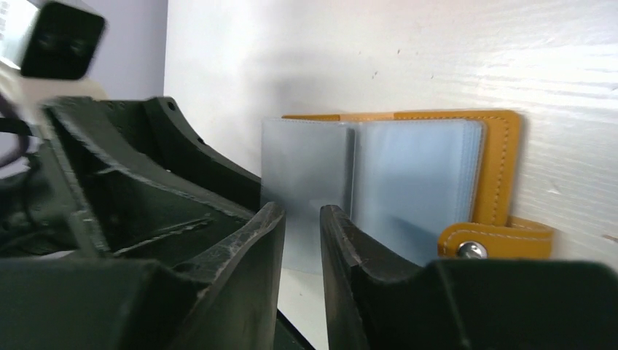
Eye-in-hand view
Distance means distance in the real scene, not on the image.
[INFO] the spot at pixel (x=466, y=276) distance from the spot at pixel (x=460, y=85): 13.1 cm
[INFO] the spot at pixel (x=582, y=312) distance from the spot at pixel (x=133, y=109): 22.1 cm
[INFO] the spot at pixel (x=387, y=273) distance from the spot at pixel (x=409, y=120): 10.7 cm
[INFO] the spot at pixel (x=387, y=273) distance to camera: 6.9 cm
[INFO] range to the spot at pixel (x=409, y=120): 15.7 cm
